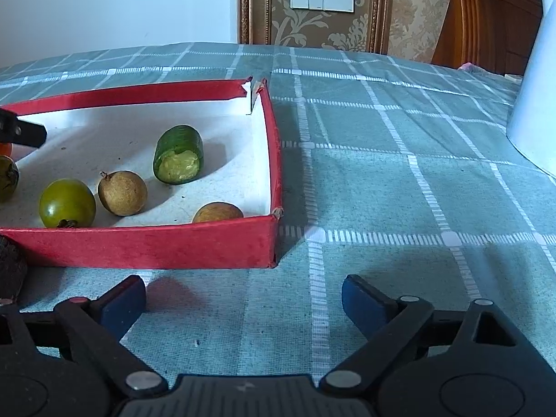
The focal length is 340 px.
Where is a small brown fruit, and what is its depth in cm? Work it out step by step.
Pixel: (122, 190)
Edge pixels: (122, 170), (122, 216)
Apparent size = 216 - 170 = 46 px
Actual size ≈ 2.7 cm
Depth = focal length · actual size / apparent size = 340 · 2.7 / 46 = 20.0 cm
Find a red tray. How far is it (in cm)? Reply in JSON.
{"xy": [109, 130], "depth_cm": 29.2}
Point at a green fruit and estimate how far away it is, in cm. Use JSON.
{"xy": [66, 200], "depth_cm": 17.2}
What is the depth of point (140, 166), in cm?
24.6
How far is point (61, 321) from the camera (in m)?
0.08
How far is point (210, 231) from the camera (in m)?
0.15
